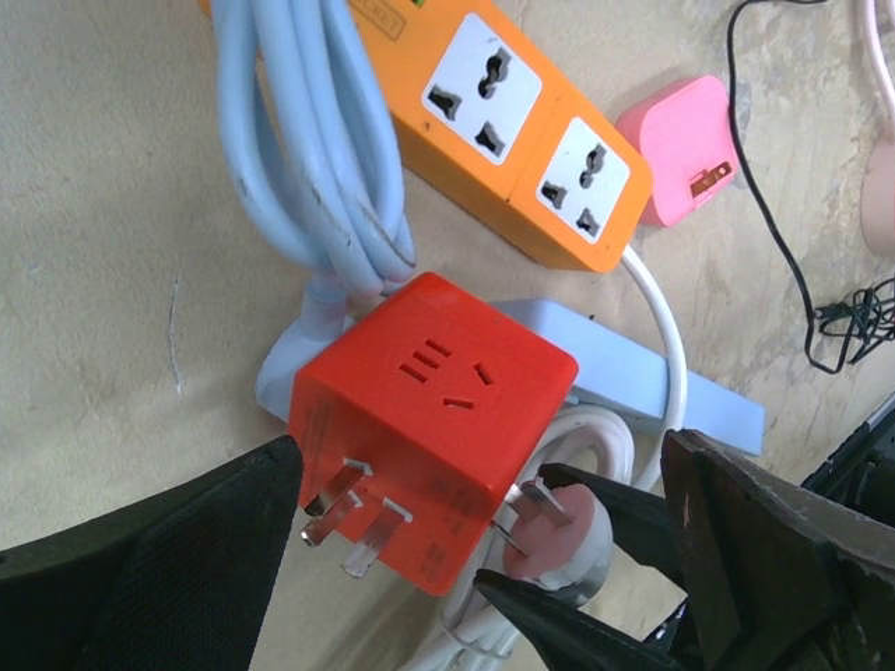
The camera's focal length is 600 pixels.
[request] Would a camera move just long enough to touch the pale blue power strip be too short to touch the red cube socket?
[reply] No.
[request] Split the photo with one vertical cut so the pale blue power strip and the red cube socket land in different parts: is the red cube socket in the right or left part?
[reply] Left.
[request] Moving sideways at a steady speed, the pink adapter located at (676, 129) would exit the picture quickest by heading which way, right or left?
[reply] Right.
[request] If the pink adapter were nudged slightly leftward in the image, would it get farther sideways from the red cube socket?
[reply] No.
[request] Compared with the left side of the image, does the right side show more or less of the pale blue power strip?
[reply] More.
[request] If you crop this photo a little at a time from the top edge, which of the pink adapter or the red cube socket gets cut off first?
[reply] The pink adapter.
